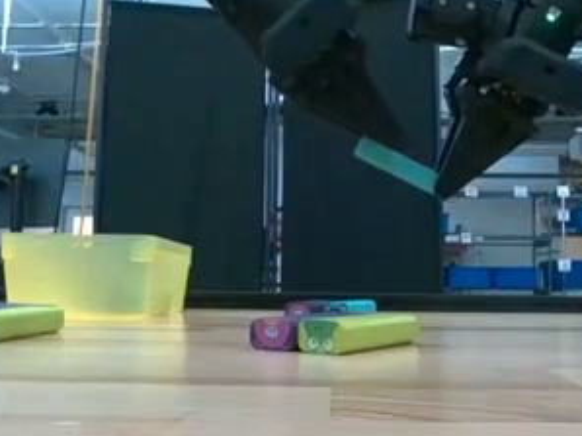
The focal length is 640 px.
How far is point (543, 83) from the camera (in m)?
0.35
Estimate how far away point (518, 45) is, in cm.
35.1
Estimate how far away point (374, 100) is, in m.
0.41
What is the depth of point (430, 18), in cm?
41.7
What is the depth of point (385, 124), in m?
0.41
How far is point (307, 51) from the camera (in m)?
0.35
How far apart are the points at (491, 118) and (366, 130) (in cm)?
8.5
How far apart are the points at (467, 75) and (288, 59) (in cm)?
17.5
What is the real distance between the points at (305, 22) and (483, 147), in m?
0.15
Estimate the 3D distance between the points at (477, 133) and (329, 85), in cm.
10.5
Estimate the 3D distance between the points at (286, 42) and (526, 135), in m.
0.17
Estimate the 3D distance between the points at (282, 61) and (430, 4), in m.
0.12
